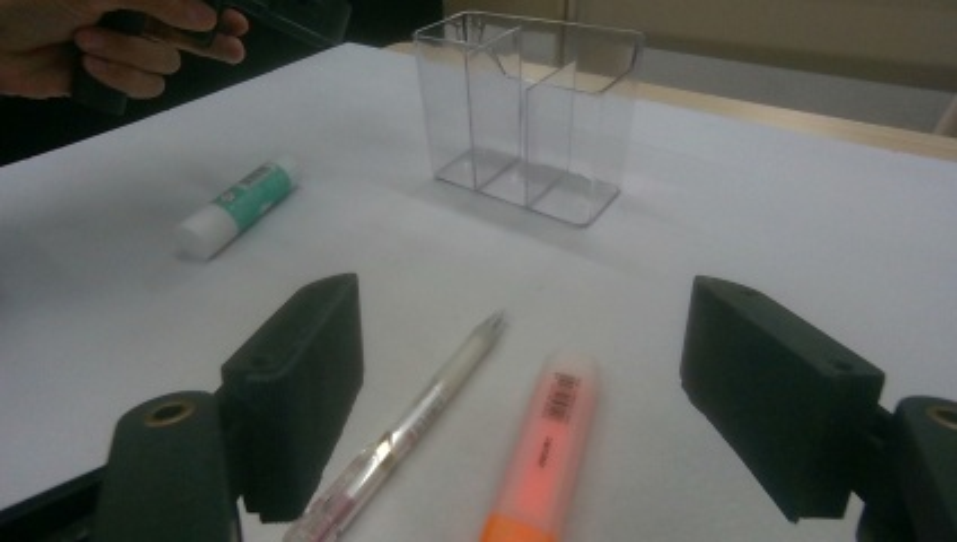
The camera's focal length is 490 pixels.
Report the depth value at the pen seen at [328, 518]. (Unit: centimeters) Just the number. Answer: 18.1
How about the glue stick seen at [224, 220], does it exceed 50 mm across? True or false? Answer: false
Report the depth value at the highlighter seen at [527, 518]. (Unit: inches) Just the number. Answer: 6.5
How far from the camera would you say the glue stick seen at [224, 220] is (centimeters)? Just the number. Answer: 30.5
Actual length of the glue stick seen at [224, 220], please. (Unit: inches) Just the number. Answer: 3.8
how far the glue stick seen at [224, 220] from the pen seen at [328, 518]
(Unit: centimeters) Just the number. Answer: 20.2
